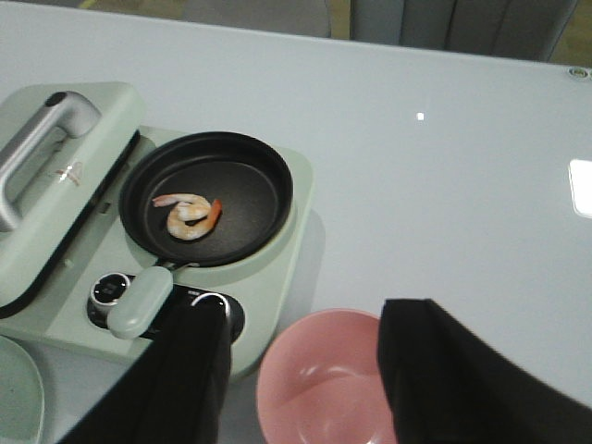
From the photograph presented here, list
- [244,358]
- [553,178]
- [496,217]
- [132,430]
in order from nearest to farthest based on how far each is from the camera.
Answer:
[132,430] → [244,358] → [496,217] → [553,178]

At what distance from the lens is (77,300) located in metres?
0.385

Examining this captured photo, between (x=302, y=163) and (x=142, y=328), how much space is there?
23.6 centimetres

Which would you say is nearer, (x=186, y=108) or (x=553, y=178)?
(x=553, y=178)

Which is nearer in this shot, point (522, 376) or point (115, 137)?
point (522, 376)

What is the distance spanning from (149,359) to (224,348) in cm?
1.8

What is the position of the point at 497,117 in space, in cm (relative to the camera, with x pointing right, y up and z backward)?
(27.3, 12.6, -61.5)

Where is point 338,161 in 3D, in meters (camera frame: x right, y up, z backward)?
(0.056, 0.062, -0.568)

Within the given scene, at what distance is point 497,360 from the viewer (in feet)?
0.269

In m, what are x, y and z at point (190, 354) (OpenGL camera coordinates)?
(-0.020, -0.028, -0.089)

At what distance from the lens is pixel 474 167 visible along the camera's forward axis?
21.85 inches

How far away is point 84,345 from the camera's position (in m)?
0.360

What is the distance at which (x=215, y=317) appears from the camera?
0.334 feet

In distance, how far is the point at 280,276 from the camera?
395mm

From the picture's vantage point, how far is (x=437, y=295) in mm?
445

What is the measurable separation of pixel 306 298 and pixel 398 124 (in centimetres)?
29.0

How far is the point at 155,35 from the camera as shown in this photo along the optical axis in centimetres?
76.8

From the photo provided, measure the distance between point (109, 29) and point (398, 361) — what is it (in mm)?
840

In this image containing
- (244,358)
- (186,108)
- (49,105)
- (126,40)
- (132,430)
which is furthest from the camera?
(126,40)

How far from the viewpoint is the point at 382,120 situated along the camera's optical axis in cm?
61.5

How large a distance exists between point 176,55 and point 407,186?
0.433m

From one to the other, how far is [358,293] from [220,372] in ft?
1.191

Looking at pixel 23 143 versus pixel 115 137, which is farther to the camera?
pixel 115 137
